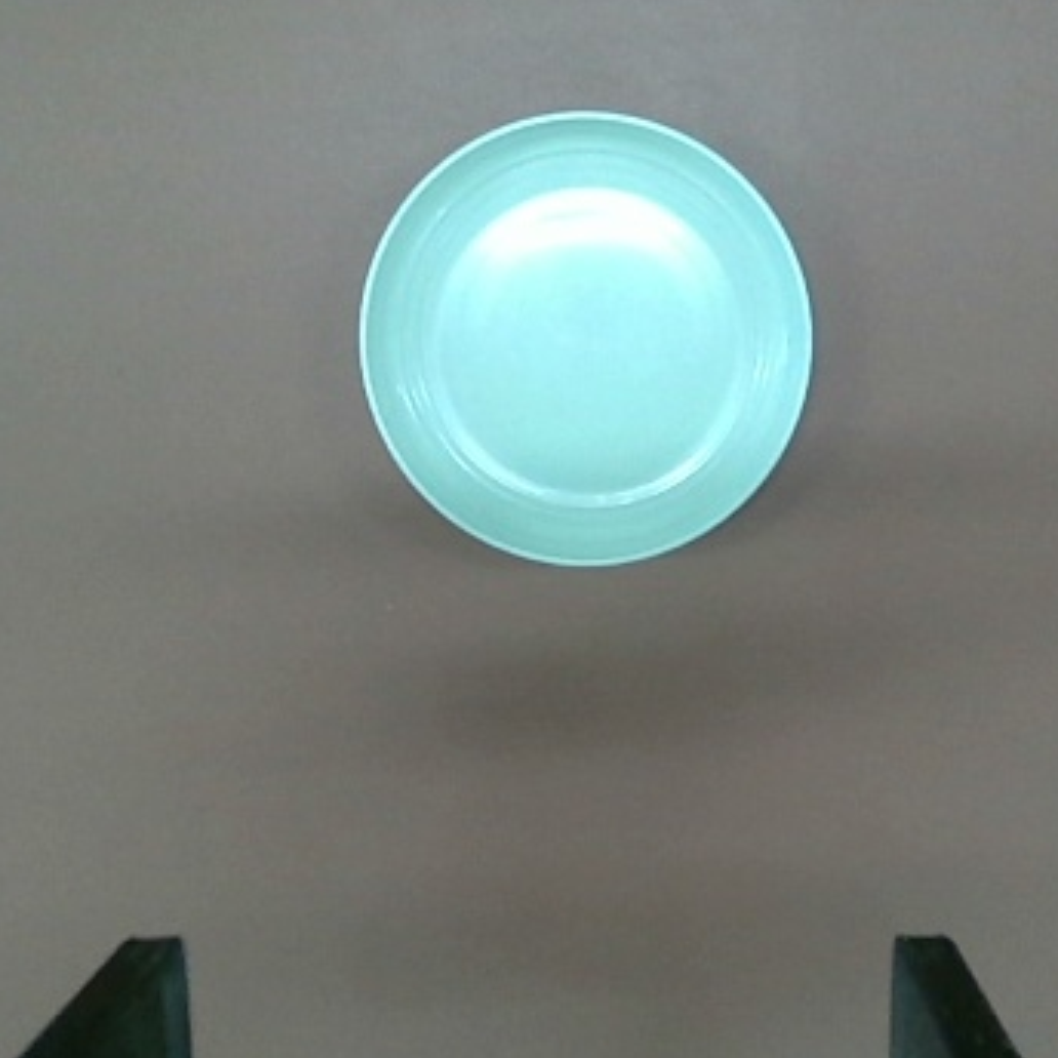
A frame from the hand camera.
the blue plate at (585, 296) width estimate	0.197 m
